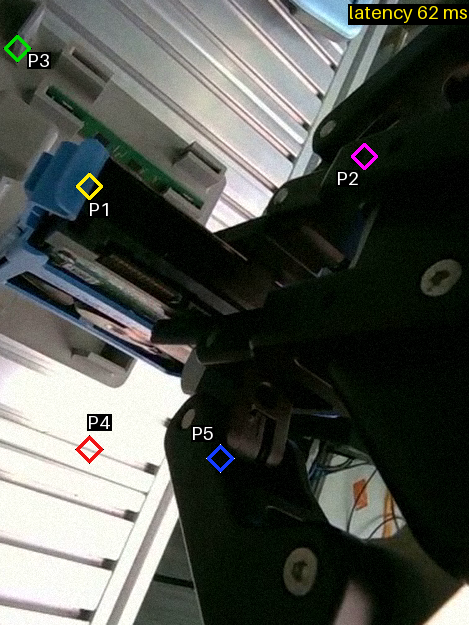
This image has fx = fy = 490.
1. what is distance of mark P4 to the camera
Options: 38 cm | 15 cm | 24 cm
38 cm
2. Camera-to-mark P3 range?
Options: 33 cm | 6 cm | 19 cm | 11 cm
33 cm
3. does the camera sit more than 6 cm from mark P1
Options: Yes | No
Yes
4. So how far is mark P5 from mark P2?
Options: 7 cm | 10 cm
7 cm
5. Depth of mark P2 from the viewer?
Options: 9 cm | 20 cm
9 cm
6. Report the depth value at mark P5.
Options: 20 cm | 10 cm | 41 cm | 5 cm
10 cm
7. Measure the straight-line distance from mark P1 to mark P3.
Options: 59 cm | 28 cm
28 cm
